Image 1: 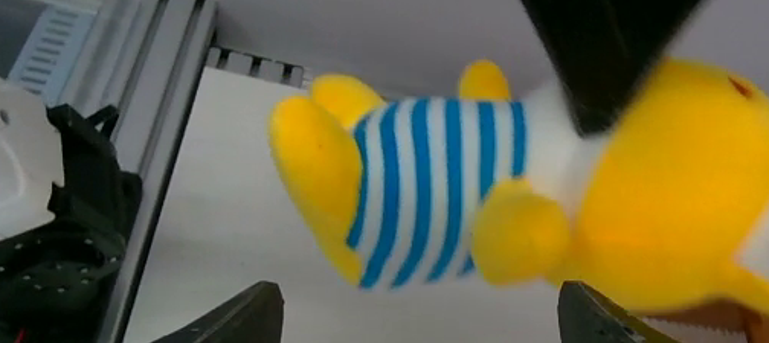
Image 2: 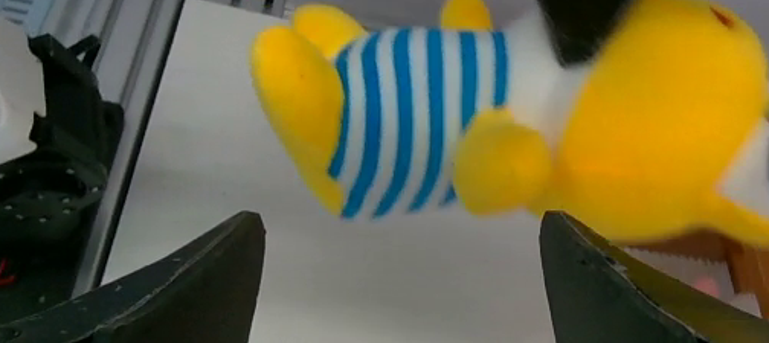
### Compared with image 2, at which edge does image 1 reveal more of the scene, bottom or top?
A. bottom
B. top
B.

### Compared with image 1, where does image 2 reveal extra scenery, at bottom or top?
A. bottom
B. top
A.

